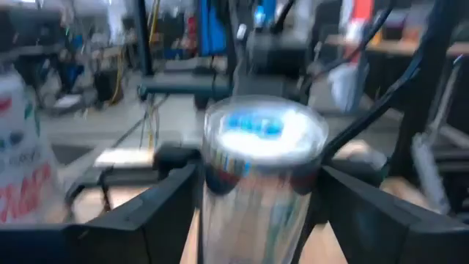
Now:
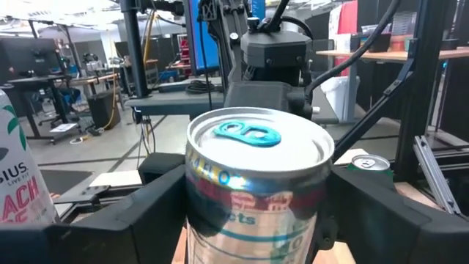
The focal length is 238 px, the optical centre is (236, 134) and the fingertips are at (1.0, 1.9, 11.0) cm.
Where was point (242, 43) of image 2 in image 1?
[248, 42]
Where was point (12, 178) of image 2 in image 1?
[27, 161]
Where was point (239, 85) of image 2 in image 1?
[245, 79]
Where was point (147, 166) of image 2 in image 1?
[161, 155]
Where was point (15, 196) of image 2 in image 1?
[30, 178]
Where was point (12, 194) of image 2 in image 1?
[28, 176]
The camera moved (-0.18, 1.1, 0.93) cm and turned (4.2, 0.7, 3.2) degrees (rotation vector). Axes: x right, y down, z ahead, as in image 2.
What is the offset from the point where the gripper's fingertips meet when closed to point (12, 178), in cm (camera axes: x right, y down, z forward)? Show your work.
Match in image 1: (27, 161)
Lens distortion: small
Without the rotation = (27, 161) rotated by (-4.2, -0.7, -3.2) degrees = (21, 191)
Shift in y = 191 - 178 = 13 px
Pixels from centre = 191 - 134 = 57 px
Depth = (focal length · move down - pixels from centre · move ahead) / shift = (238 · 1.1 - 57 · 0.93) / 13 = (261.8 - 53.01) / 13 = 208.79 / 13 = 16.1 cm
Right of the camera ≈ -15.4 cm
Down from the camera ≈ 3.0 cm
From the fingertips = (right, down, depth) - fingertips = (-15.4, 3.0, 16.1) - (1.0, 1.9, 11.0) = (-16.4, 1.1, 5.1) cm
Would closing now pinch that exact spot? no
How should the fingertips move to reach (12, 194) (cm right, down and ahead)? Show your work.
Match in image 1: (28, 176)
Lens distortion: small
Without the rotation = (28, 176) rotated by (-4.2, -0.7, -3.2) degrees = (22, 207)
Shift in y = 207 - 194 = 13 px
Pixels from centre = 207 - 134 = 73 px
Depth = (focal length · move down - pixels from centre · move ahead) / shift = (238 · 1.1 - 73 · 0.93) / 13 = (261.8 - 67.89) / 13 = 193.91 / 13 = 14.9 cm
Right of the camera ≈ -14.2 cm
Down from the camera ≈ 3.8 cm
From the fingertips = (right, down, depth) - fingertips = (-14.2, 3.8, 14.9) - (1.0, 1.9, 11.0) = (-15.2, 1.9, 3.9) cm
Would closing now pinch that exact spot? no
